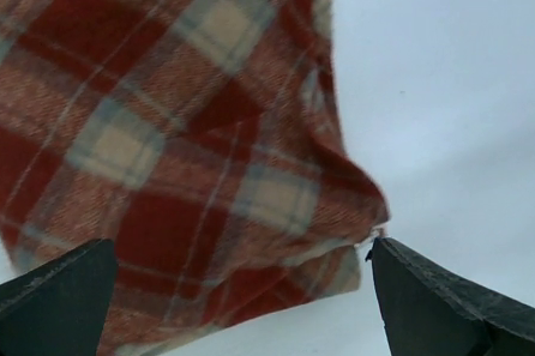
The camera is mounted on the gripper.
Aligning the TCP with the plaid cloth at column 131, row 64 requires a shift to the left.
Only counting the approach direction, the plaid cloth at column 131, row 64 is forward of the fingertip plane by 12.6 cm.
